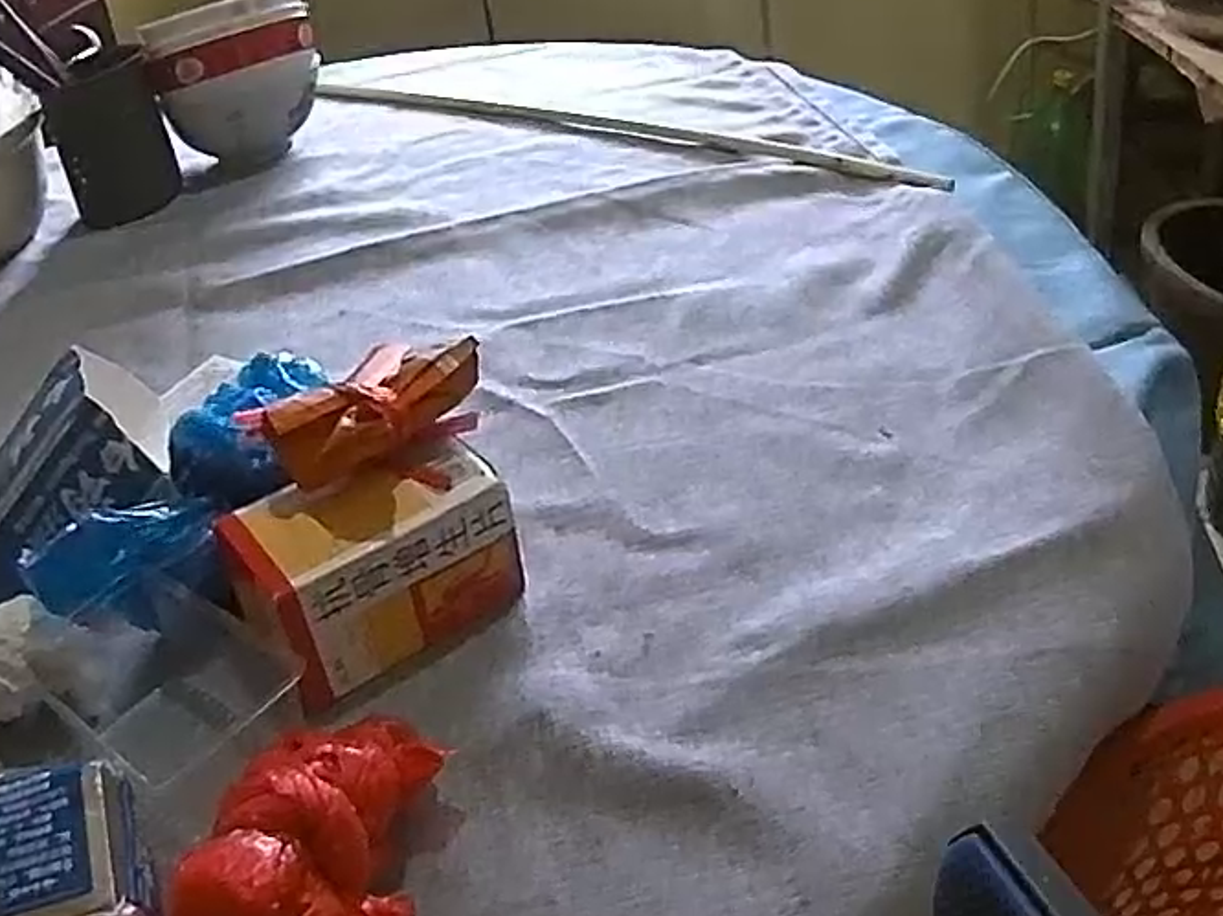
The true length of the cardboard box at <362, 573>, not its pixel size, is 8.4 centimetres.
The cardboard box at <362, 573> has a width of 5.7 centimetres.
